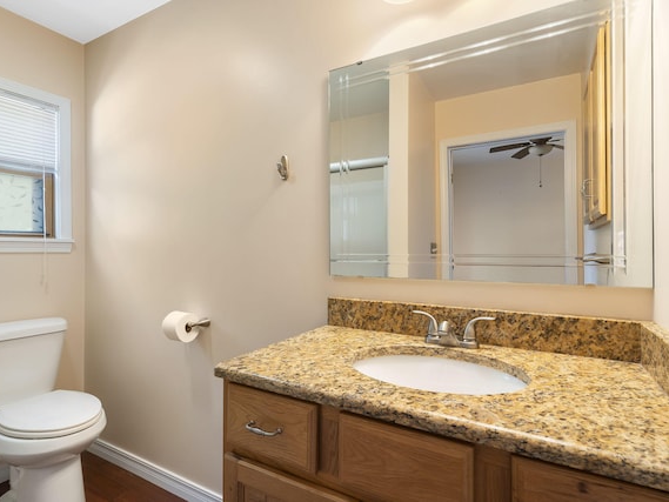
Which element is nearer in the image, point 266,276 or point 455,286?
point 455,286

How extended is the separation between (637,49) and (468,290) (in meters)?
0.76

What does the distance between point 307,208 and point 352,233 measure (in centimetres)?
22

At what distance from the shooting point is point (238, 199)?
164 cm

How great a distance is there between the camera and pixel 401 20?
4.20 ft

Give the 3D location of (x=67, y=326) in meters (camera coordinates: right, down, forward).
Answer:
(-1.54, 0.44, 2.12)

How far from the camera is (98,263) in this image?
7.02 ft

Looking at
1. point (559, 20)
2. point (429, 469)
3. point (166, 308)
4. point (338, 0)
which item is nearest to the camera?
point (429, 469)

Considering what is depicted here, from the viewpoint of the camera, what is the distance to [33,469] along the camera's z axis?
4.79 ft

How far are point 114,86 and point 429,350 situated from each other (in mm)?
2178

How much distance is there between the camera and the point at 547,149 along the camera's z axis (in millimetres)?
1089

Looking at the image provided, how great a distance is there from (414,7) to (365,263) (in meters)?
0.88

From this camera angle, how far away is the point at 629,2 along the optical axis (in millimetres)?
992

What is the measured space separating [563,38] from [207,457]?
2.08 m

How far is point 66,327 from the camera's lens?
1.93 m

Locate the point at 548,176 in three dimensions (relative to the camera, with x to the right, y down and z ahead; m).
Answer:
(0.61, -0.21, 1.09)

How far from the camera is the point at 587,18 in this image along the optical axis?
1.05m

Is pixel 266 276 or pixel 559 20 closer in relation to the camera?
pixel 559 20

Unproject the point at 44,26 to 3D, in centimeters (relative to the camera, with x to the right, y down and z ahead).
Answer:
(-162, -125, 204)

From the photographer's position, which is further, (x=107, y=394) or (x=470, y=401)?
(x=107, y=394)

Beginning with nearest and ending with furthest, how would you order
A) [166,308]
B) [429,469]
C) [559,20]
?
[429,469]
[559,20]
[166,308]

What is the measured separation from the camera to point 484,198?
1182 mm

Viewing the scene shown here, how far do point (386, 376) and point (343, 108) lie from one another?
3.11 feet
